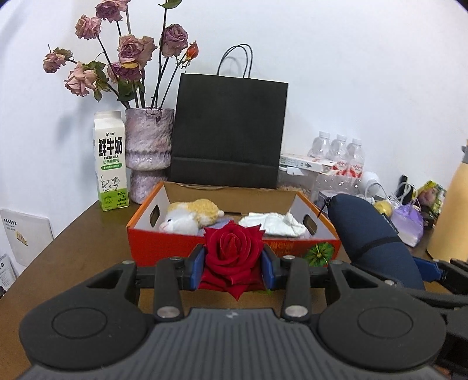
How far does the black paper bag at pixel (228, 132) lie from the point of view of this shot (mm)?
482 mm
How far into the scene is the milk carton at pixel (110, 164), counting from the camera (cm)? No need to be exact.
44 cm
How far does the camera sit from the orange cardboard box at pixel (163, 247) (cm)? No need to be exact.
29 cm
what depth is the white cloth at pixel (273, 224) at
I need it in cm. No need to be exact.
35 cm
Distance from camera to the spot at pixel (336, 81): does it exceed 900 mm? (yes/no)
no
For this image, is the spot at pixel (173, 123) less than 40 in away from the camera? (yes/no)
yes
